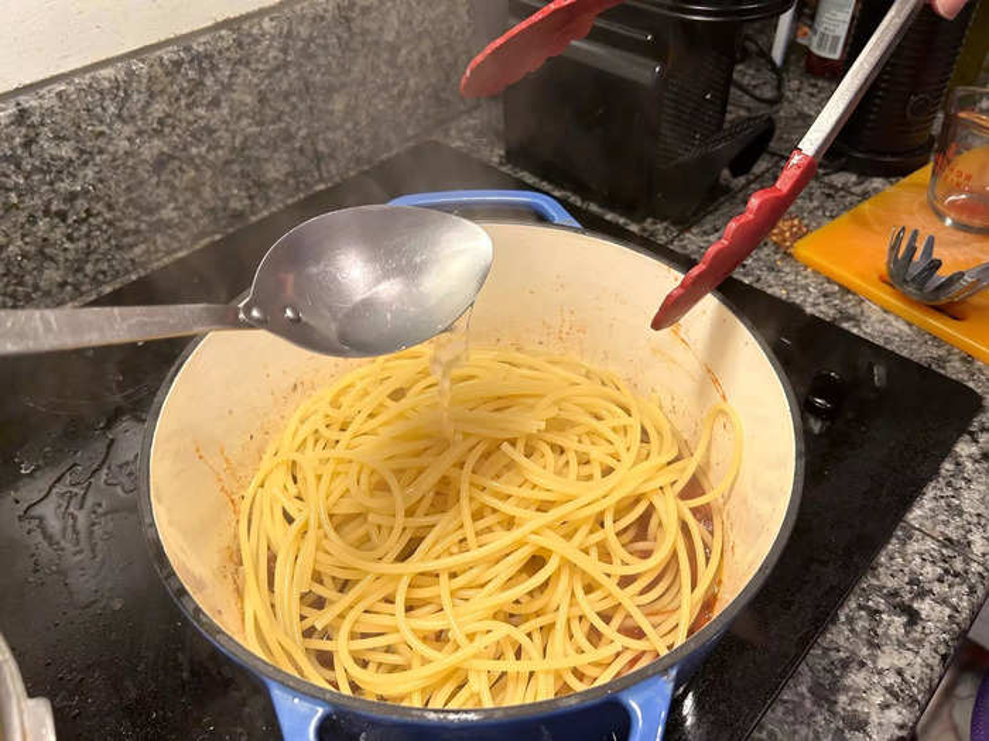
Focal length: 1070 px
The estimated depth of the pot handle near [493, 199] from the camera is 49.5 cm.
